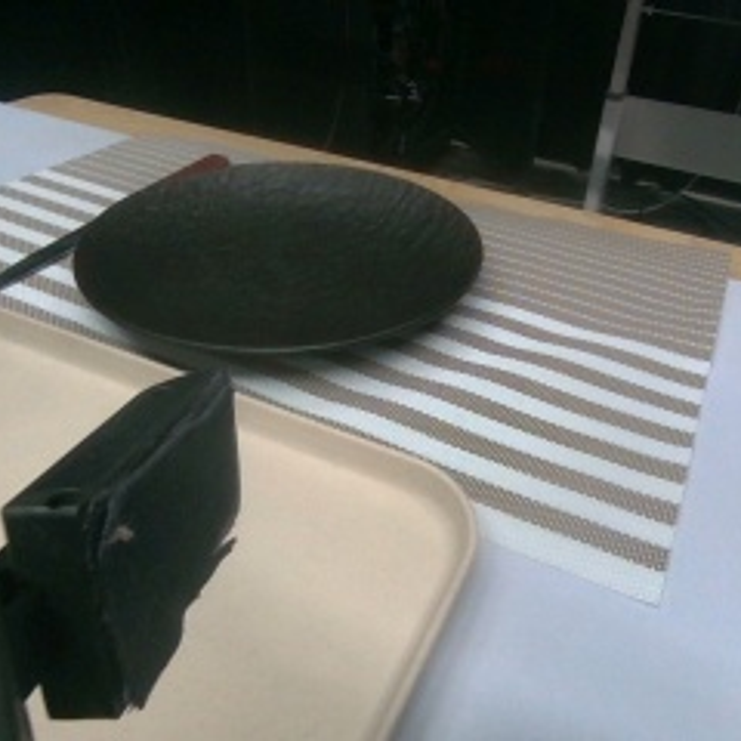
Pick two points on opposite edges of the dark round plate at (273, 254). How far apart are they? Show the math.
Physical span ≈ 20.1 cm
Edges: (75, 257), (480, 257)
Apparent span = 480 − 75 = 405 px
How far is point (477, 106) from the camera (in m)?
1.97
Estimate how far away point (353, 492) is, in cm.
24.5
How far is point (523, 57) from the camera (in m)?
1.66
